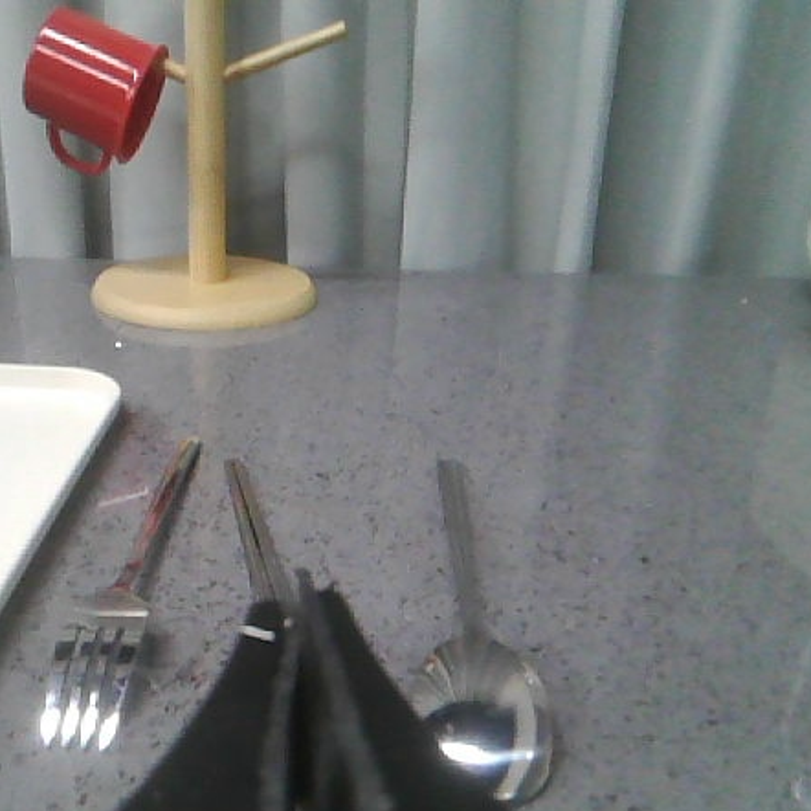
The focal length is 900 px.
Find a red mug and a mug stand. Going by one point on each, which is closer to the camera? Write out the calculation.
Red mug: pixel (92, 77), depth ≈ 53.1 cm
Mug stand: pixel (206, 288), depth ≈ 58.9 cm
Depths: 53.1 < 58.9
Closer: red mug
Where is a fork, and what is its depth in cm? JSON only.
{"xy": [96, 652], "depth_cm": 26.0}
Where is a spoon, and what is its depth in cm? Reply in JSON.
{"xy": [479, 696], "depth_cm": 24.7}
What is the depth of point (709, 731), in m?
0.239
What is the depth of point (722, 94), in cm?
63.0
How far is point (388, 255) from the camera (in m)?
0.694
